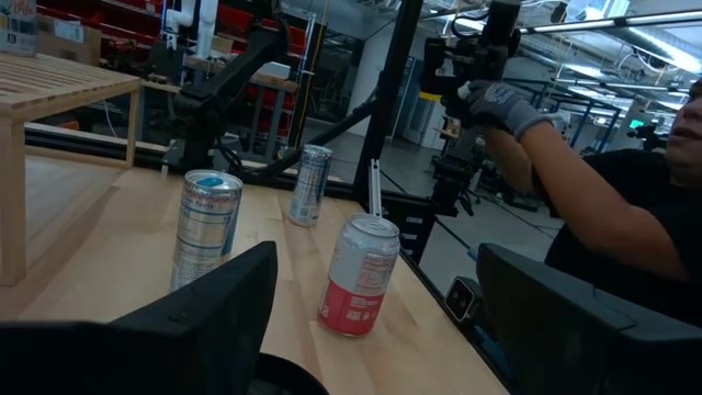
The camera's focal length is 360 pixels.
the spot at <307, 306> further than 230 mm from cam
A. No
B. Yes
B.

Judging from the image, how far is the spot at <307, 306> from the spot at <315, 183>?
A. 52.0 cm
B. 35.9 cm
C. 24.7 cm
C.

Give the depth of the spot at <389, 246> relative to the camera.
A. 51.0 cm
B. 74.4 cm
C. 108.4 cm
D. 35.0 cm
D.

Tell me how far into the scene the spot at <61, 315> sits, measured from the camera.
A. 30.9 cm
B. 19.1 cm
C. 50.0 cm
A.

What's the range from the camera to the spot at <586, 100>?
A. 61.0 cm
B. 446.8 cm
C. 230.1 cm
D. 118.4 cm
B.

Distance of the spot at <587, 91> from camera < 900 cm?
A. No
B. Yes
B.

